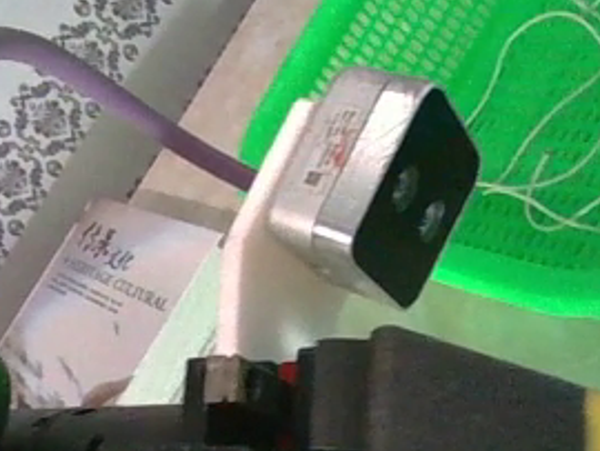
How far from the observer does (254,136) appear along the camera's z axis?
0.46m

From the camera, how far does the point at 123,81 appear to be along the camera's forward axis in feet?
2.49

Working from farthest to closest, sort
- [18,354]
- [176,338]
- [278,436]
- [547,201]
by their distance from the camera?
1. [18,354]
2. [176,338]
3. [547,201]
4. [278,436]

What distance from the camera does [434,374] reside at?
134 mm

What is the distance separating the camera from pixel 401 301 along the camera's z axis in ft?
0.67

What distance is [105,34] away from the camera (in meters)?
0.74

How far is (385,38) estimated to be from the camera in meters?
0.50

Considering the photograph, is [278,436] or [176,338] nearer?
[278,436]

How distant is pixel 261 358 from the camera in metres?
0.18

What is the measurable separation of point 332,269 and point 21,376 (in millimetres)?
449

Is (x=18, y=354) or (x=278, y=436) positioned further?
(x=18, y=354)

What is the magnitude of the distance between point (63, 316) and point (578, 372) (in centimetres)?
34.9

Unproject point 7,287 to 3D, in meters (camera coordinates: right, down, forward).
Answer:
(-0.247, 0.051, 0.715)

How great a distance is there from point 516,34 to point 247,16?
0.30 metres

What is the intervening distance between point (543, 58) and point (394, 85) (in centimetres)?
33.8

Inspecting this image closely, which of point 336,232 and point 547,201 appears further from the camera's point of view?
point 547,201

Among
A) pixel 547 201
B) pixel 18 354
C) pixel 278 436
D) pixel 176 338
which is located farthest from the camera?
pixel 18 354

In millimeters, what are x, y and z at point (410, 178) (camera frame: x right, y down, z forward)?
(22, -9, 192)

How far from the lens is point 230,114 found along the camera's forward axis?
2.236ft

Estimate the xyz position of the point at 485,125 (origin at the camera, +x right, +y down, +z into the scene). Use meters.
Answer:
(0.098, -0.052, 0.500)

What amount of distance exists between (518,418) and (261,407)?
0.05 metres

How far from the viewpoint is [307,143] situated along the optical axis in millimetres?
190

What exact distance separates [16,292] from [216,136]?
0.718ft
